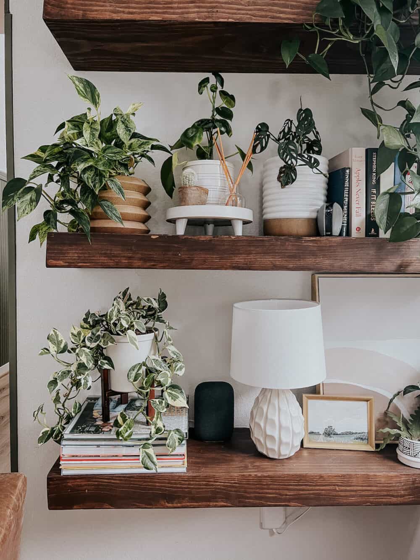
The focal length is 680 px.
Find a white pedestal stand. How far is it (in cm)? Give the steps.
Position in the image: (209, 218)
Opposite edges: (166, 216), (253, 218)
Size in the image = sqrt((253 - 166)^2 + (218 - 216)^2) = 87 px
True size ≈ 22.9 cm
Distance from the camera = focal length * true size / size in the image = 680 * 22.9 / 87 = 179.0 cm
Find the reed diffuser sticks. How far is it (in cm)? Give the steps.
Position in the image: (226, 170)
Opposite edges: (218, 128), (235, 205)
Size in the image = sqrt((235 - 218)^2 + (205 - 128)^2) = 79 px
True size ≈ 21.5 cm
Distance from the camera = focal length * true size / size in the image = 680 * 21.5 / 79 = 185.1 cm
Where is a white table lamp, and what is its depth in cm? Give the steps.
Position in the image: (277, 366)
Opposite edges: (277, 299), (277, 457)
Size in the image = 457 - 299 = 158 px
True size ≈ 41.3 cm
Distance from the camera = focal length * true size / size in the image = 680 * 41.3 / 158 = 177.7 cm
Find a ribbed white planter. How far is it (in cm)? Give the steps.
Position in the image: (293, 195)
Opposite edges: (264, 223), (327, 163)
Size in the image = sqrt((327 - 264)^2 + (223 - 163)^2) = 87 px
True size ≈ 23.5 cm
Distance from the camera = focal length * true size / size in the image = 680 * 23.5 / 87 = 183.7 cm
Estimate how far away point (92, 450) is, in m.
1.746
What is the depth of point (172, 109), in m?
2.003
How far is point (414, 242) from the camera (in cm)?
178.7
